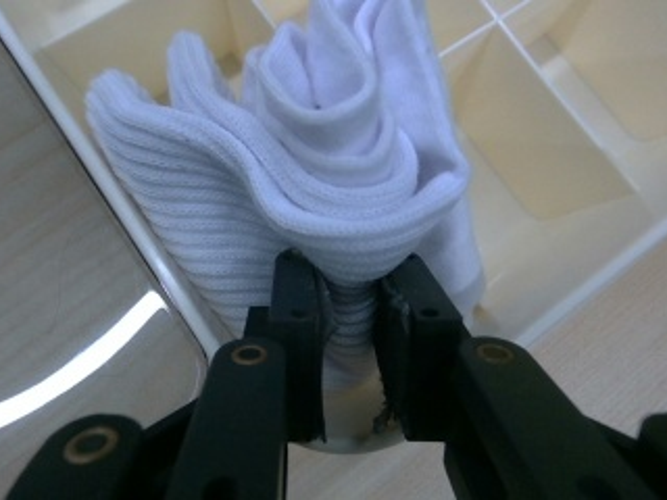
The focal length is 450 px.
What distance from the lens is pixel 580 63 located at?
7.35 inches

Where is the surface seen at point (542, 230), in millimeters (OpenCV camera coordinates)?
(78, -7, 173)

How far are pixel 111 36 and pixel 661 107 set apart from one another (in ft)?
0.63

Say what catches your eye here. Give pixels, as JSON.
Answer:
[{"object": "sock", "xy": [315, 178]}]

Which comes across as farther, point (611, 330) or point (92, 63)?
point (611, 330)

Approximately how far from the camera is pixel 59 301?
6.14 inches

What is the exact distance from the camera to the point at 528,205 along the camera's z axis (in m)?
0.17

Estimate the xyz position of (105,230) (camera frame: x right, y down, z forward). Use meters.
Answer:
(-0.084, -0.007, 0.162)

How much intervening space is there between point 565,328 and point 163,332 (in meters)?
0.15

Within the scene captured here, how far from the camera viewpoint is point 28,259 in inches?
6.18

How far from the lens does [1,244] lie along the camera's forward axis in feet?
0.51

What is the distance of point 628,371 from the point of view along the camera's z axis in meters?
0.18

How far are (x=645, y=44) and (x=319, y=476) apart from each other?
0.19 metres

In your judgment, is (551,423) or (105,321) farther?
(105,321)

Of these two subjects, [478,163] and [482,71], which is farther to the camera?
[478,163]

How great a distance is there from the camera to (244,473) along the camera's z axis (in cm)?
4.7

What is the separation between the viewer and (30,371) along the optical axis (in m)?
0.15
